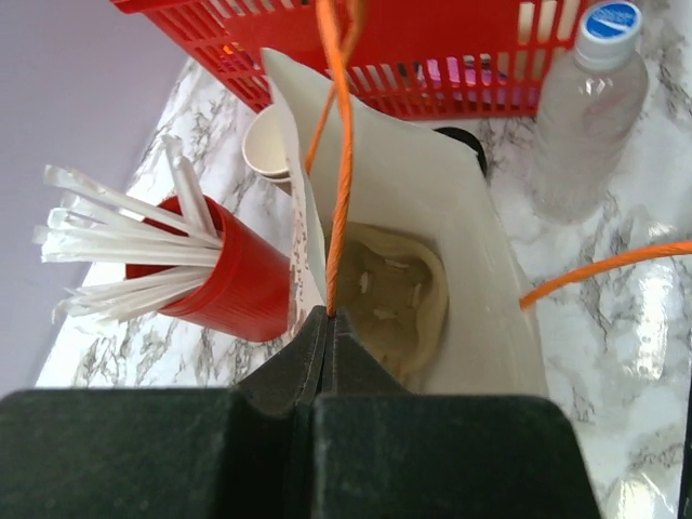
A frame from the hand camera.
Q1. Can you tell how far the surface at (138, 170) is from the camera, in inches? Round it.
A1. About 25 inches.

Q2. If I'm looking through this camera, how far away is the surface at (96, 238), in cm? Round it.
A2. About 33 centimeters.

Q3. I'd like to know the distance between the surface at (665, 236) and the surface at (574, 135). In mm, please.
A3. About 171 millimeters.

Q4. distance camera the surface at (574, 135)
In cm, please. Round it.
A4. About 28 centimeters.

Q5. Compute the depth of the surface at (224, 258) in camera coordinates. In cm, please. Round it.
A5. About 34 centimeters.

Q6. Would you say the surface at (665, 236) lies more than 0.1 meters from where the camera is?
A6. Yes.

